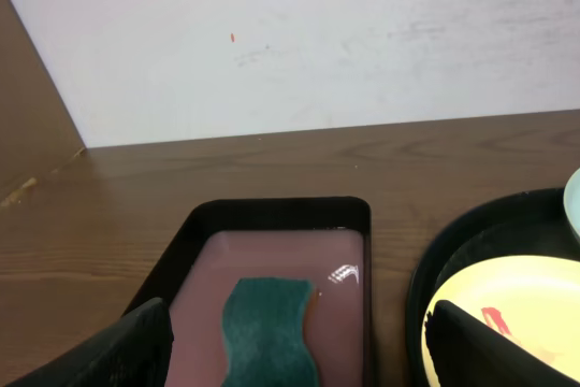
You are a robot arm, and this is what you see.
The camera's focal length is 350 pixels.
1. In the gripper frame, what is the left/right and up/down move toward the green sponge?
1.9 cm to the left, 12.7 cm down
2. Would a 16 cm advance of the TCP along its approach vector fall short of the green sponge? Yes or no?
no
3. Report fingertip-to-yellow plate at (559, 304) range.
roughly 25.8 cm
